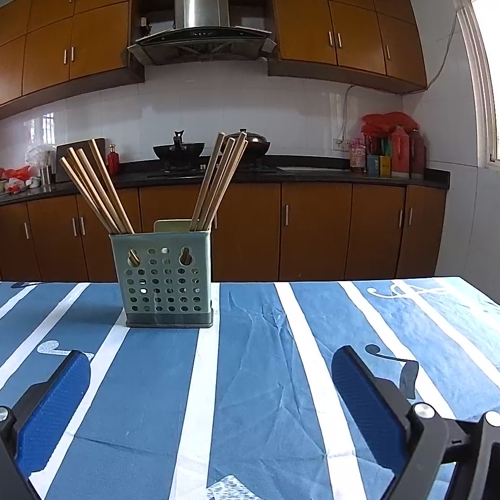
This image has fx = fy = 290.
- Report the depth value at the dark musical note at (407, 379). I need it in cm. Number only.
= 27.7
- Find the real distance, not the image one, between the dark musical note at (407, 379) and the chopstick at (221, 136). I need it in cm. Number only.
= 35.6
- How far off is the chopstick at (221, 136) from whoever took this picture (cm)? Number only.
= 28.6
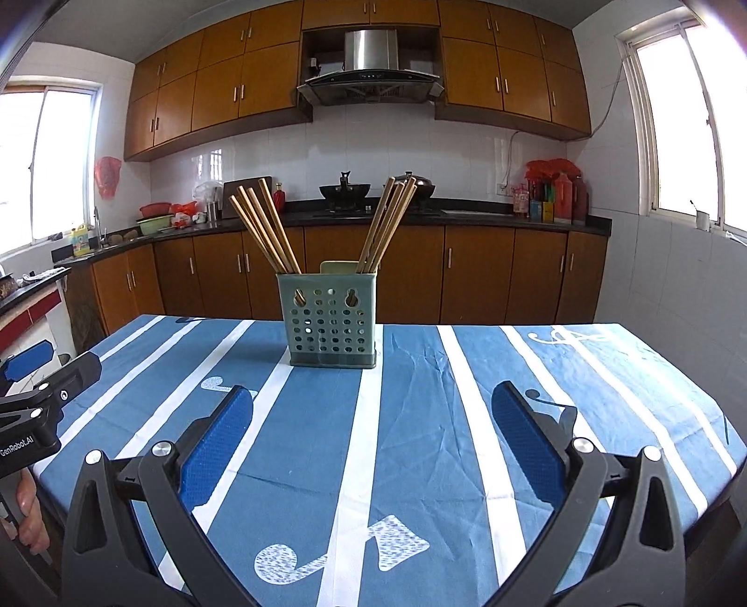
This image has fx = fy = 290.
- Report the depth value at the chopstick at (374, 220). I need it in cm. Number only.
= 31.7
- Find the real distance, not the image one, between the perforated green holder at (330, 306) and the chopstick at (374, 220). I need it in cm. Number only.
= 13.3
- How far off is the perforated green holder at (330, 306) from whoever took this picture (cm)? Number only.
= 38.6
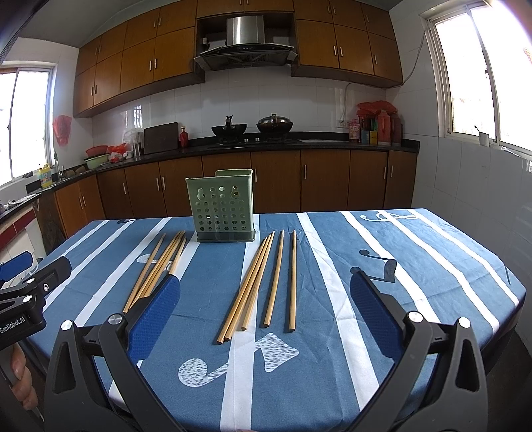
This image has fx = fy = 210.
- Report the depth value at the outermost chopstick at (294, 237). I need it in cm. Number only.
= 43.2
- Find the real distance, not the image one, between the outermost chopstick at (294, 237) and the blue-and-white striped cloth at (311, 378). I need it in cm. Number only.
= 29.9
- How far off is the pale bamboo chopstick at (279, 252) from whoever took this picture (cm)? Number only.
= 38.7
